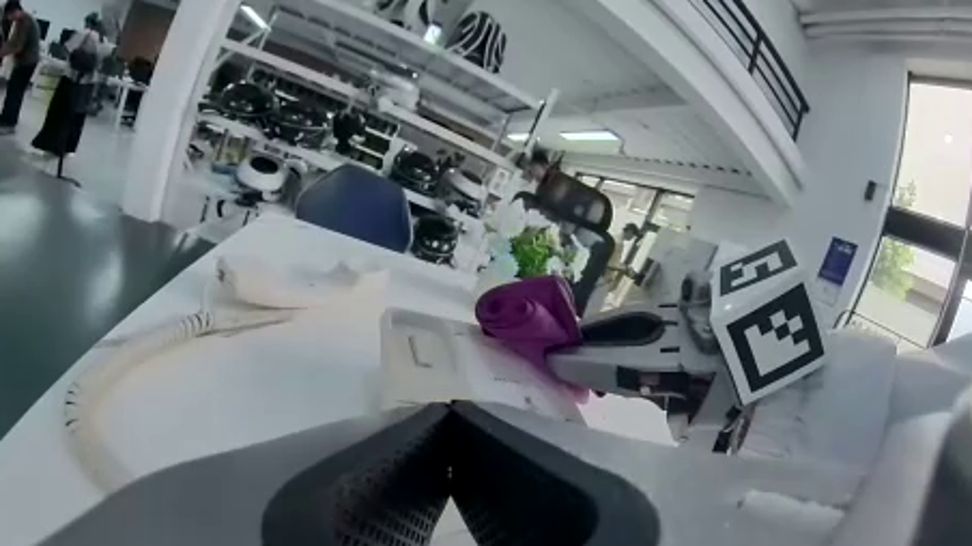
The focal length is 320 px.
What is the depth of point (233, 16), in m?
1.42
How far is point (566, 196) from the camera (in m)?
1.28
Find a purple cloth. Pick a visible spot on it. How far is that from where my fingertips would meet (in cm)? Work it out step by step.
Where the fingertips would meet: pixel (470, 386), depth ≈ 11.0 cm
Purple cloth: pixel (532, 317), depth ≈ 23.8 cm
Ahead = object depth − fingertip depth = 23.8 − 11.0 = 12.8 cm
Right of the fingertips ≈ 5.6 cm
Down from the fingertips ≈ 0.7 cm
Distance = √(ahead² + right² + down²) = √(12.8² + 5.6² + 0.7²) = 14.0 cm
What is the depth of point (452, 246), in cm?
212.6
